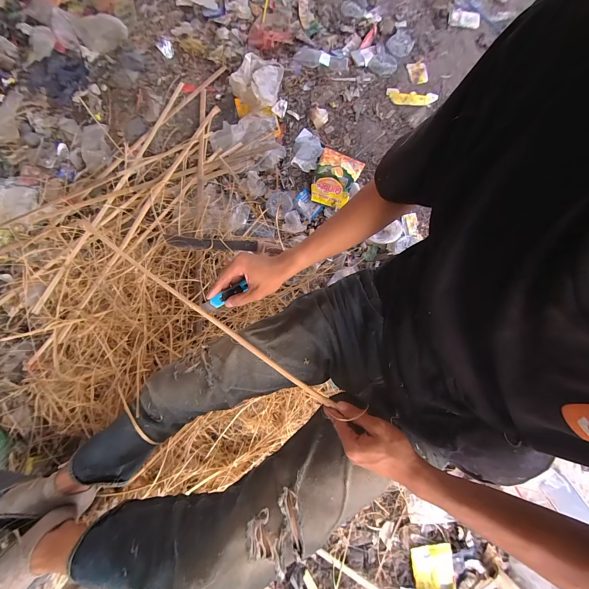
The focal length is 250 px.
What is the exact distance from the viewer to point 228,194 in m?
0.875

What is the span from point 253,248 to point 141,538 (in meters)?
0.686

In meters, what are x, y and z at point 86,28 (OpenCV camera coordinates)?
(-0.778, -0.994, 0.950)

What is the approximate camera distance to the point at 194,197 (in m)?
0.883

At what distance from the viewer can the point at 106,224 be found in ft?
2.754

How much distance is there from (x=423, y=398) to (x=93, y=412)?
2.747ft

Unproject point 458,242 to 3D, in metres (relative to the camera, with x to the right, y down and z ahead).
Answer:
(0.178, -0.056, 0.276)

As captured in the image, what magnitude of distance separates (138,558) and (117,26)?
1.563 meters

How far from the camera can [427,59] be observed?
87.5 centimetres

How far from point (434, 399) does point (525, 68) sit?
15.03 inches

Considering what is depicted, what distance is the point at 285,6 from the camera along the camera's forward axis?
0.944 metres

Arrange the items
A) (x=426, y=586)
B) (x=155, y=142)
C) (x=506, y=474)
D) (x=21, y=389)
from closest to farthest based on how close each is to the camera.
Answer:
(x=506, y=474), (x=426, y=586), (x=21, y=389), (x=155, y=142)

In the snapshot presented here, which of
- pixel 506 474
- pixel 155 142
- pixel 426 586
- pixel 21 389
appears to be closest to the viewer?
pixel 506 474

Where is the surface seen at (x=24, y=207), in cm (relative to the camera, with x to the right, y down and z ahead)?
(-94.0, -30.3, 88.5)

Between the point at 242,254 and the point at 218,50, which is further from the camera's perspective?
the point at 218,50

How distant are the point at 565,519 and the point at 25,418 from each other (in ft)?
3.818

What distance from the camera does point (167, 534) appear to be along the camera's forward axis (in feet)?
1.328

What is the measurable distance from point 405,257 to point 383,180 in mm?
161

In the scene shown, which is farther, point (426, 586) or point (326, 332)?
point (426, 586)

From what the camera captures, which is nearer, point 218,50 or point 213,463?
point 213,463

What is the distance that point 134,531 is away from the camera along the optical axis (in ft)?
1.459

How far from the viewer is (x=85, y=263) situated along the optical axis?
81.1 centimetres

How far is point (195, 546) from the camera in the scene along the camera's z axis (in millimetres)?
355
